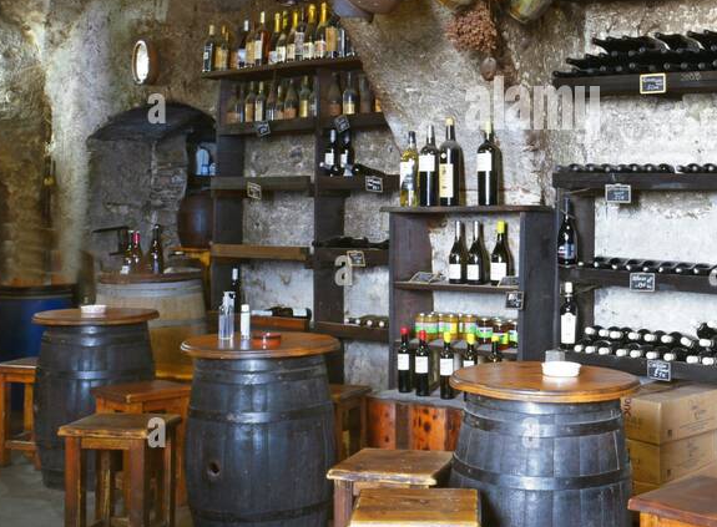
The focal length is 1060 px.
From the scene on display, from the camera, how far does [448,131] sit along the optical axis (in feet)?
18.3

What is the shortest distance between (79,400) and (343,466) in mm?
2268

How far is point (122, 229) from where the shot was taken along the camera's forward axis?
863cm

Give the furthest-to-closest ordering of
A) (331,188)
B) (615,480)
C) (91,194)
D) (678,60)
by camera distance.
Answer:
1. (91,194)
2. (331,188)
3. (678,60)
4. (615,480)

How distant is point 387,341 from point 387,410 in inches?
31.5

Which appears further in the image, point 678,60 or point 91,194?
point 91,194

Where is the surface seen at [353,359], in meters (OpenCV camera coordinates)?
(-0.02, 0.59, 6.78)

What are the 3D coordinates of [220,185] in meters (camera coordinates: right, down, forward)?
(-0.93, -0.55, 7.54)

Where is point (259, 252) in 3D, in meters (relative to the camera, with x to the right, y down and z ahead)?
(-0.61, -0.08, 6.93)

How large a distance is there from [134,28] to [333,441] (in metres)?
5.25

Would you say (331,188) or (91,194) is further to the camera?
(91,194)

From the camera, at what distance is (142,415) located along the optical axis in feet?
15.7

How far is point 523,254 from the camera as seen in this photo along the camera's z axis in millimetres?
5224

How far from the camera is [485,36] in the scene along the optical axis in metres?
5.00

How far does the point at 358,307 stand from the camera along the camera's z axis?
6.83 meters

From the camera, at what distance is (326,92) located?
21.9 ft

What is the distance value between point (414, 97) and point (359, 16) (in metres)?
0.85

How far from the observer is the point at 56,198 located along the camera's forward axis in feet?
31.5

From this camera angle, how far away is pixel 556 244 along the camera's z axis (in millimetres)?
5447

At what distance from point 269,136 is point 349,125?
45.3 inches

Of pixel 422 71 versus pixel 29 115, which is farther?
pixel 29 115

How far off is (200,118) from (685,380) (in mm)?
5454

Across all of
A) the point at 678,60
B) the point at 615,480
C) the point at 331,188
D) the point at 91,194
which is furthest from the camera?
the point at 91,194
